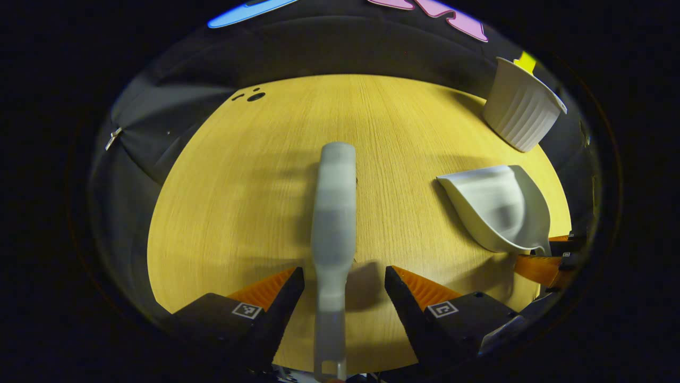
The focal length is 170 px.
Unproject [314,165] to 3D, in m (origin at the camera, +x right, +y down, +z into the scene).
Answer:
(-0.037, -0.049, 0.249)

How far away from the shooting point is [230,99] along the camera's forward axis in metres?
0.44

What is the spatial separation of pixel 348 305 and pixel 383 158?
0.760 feet

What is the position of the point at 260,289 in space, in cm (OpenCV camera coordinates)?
(-5.7, 7.9, 9.7)

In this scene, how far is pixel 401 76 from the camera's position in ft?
1.46

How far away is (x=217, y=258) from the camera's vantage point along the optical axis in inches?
7.01

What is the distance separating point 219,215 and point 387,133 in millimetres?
320

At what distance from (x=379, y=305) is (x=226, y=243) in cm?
21.6

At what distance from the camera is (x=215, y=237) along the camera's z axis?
194 millimetres

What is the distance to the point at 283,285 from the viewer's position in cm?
10.9

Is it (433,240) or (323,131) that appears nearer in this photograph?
(433,240)

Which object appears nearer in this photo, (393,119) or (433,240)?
(433,240)

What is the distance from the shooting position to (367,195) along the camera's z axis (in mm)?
219

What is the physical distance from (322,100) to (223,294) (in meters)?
0.47

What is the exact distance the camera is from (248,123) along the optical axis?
1.070ft

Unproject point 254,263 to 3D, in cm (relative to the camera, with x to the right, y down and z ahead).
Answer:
(-10.5, 9.7, 17.7)

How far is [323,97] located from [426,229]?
399 mm

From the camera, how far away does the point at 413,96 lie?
366 millimetres

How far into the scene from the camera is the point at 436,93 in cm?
38.9

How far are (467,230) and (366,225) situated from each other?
5.78 inches

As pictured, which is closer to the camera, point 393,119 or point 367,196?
point 367,196
